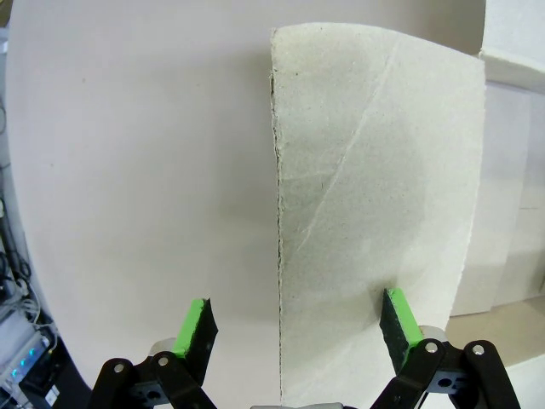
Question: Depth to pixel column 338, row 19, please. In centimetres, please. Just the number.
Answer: 21

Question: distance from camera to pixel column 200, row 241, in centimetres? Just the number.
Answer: 28

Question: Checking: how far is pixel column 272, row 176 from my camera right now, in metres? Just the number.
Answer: 0.26

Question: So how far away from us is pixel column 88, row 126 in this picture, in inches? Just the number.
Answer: 10

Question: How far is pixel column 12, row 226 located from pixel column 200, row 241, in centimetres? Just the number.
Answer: 168

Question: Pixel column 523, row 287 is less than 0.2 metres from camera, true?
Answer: Nope.

